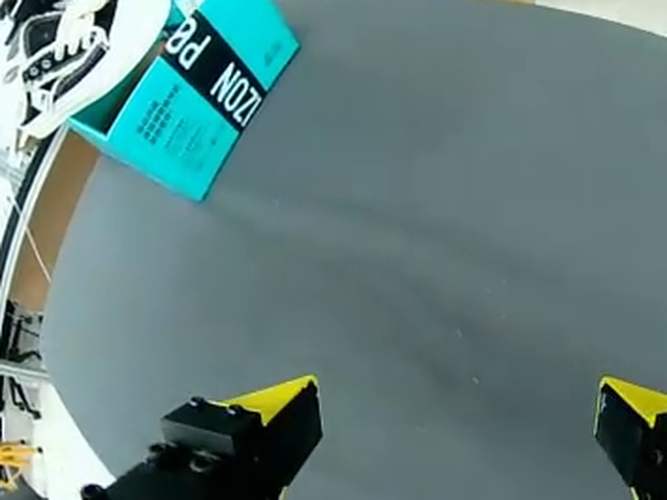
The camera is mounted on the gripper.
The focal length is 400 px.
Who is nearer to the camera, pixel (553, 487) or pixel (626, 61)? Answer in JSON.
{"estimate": "pixel (553, 487)"}
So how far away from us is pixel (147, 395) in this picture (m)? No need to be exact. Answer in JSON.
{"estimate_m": 0.39}
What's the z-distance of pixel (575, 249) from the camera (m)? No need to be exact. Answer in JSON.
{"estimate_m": 0.25}
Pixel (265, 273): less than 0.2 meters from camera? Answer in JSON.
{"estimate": false}
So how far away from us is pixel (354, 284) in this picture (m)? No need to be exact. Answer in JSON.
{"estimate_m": 0.32}
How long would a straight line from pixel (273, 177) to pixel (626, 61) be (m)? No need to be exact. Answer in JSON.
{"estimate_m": 0.37}
